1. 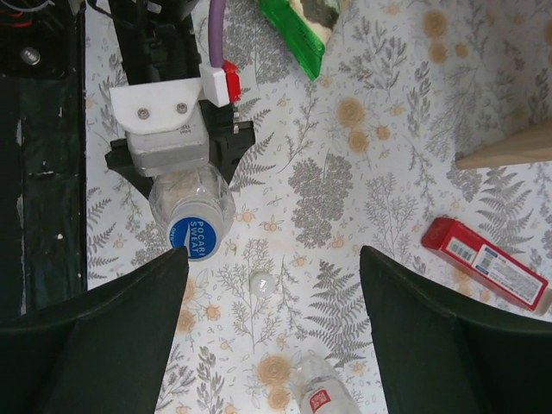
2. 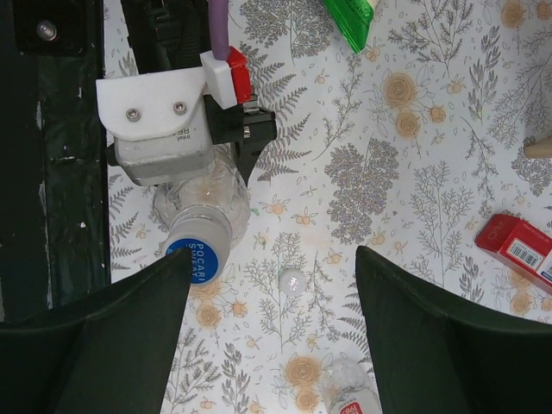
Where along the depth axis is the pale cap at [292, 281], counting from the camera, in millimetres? I'd estimate 406 millimetres.
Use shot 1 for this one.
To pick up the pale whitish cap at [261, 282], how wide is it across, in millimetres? Just about 34 millimetres.
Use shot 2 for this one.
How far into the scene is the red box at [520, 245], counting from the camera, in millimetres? Maybe 387 millimetres.
